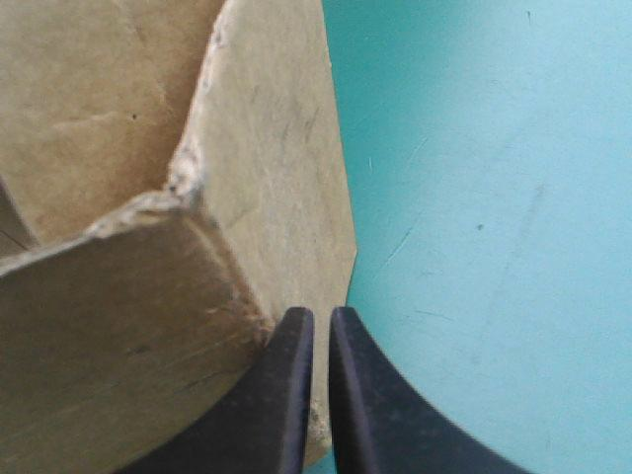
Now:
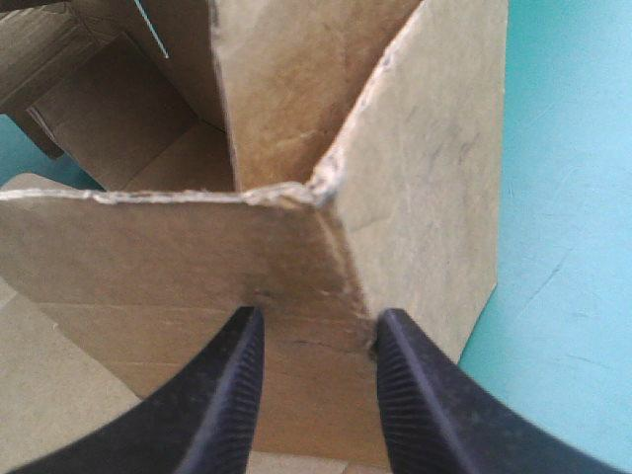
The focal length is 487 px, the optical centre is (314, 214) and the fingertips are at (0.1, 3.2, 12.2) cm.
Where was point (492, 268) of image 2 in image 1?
[351, 236]
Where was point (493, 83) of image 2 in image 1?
[320, 57]
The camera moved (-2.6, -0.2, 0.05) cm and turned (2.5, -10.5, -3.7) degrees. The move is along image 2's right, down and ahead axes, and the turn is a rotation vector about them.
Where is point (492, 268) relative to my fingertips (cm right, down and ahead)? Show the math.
Match in image 1: (351, 236)
Lens distortion: small
Without the rotation = (351, 236) rotated by (-2.5, 10.5, 3.7) degrees = (441, 264)
Shift in x = 441 − 492 = -51 px
Pixels from centre = 441 − 314 = 127 px
Depth = (focal length × move right − pixels from centre × move ahead) ÷ shift = (487 × (-2.6) − 127 × 0.05) ÷ (-51) = (-1266.2 − 6.35) ÷ (-51) = -1272.55 ÷ (-51) = 25.0 cm
Right of the camera = (x − centre x) × depth ÷ focal length = (492 − 314) × 25.0 ÷ 487 = 9.1 cm
Down from the camera = (y − centre y) × depth ÷ focal length = (268 − 214) × 25.0 ÷ 487 = 2.8 cm
From the fingertips = (right, down, depth) − fingertips = (9.1, 2.8, 25.0) − (0.1, 3.2, 12.2) = (9.0, -0.4, 12.8) cm
Is that point where the fingertips would close? no
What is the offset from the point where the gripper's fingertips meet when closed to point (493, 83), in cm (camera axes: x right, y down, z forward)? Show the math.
Match in image 1: (320, 57)
Lens distortion: small
Without the rotation = (320, 57) rotated by (-2.5, 10.5, 3.7) degrees = (419, 81)
Shift in x = 419 − 493 = -74 px
Pixels from centre = 419 − 314 = 105 px
Depth = (focal length × move right − pixels from centre × move ahead) ÷ shift = (487 × (-2.6) − 105 × 0.05) ÷ (-74) = (-1266.2 − 5.25) ÷ (-74) = -1271.45 ÷ (-74) = 17.2 cm
Right of the camera = (x − centre x) × depth ÷ focal length = (493 − 314) × 17.2 ÷ 487 = 6.3 cm
Down from the camera = (y − centre y) × depth ÷ focal length = (83 − 214) × 17.2 ÷ 487 = -4.6 cm
From the fingertips = (right, down, depth) − fingertips = (6.3, -4.6, 17.2) − (0.1, 3.2, 12.2) = (6.2, -7.8, 5.0) cm
Is that point where the fingertips would close? no
